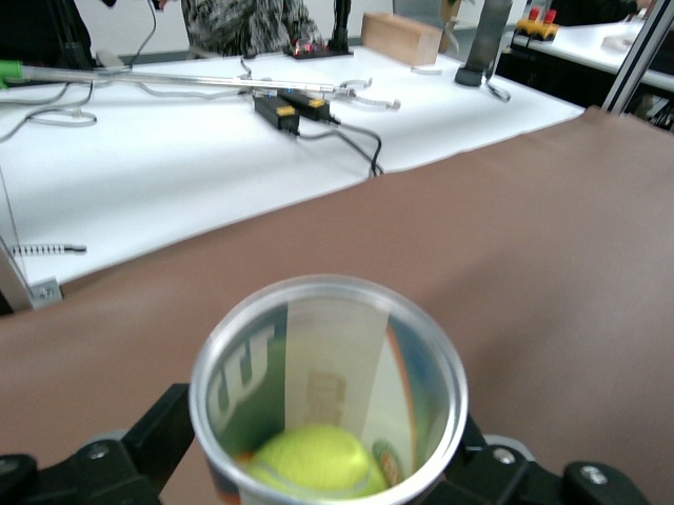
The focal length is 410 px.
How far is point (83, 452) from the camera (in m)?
0.103
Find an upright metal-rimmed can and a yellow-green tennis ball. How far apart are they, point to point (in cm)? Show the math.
Upright metal-rimmed can: pixel (328, 347), depth ≈ 15.1 cm
Yellow-green tennis ball: pixel (316, 465), depth ≈ 14.5 cm
Difference in the image plane ≈ 4.1 cm
Depth difference = 15.1 - 14.5 = 0.6 cm
Total distance = √(difference in the image plane² + depth difference²) = √(4.1² + 0.6²) = 4.1 cm
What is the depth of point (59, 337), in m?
0.342
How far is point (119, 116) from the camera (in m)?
0.725
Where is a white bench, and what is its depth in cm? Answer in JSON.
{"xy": [159, 188], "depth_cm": 55.9}
